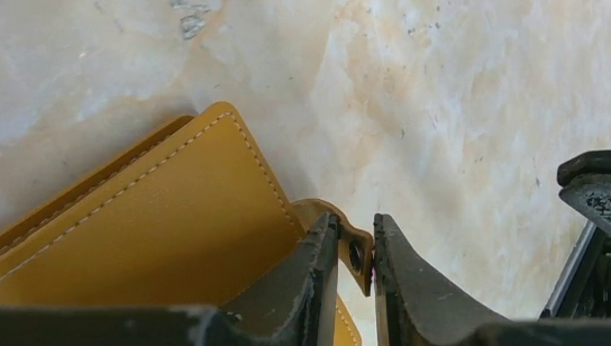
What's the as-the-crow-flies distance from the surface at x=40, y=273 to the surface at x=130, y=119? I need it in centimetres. 4.4 centimetres
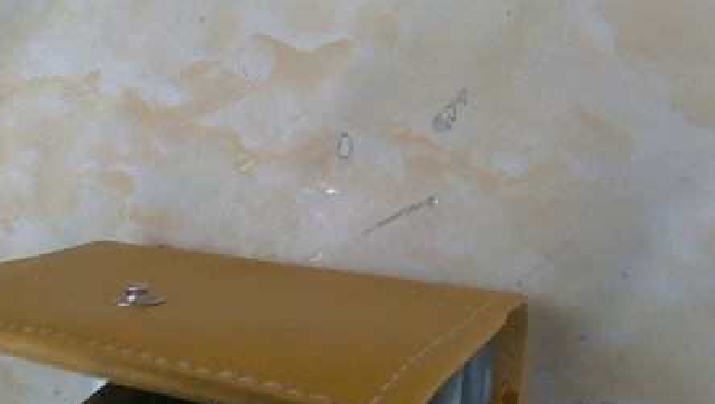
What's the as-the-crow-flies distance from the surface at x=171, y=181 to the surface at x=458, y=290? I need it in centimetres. 8.2 centimetres
